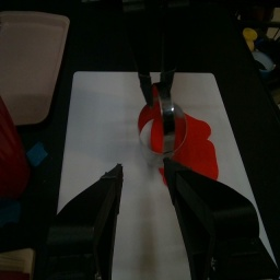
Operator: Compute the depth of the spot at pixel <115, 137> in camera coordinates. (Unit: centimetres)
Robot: It's 25.5 cm away.
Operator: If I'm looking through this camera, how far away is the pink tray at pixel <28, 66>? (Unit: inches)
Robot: I'd say 11.9 in.
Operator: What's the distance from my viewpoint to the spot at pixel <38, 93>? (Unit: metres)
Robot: Looks like 0.279 m.
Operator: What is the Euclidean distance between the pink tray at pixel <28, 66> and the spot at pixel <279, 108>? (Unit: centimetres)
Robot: Best guess: 44.8 cm.
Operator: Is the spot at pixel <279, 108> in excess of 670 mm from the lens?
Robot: No
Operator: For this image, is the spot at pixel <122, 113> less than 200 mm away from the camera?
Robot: No
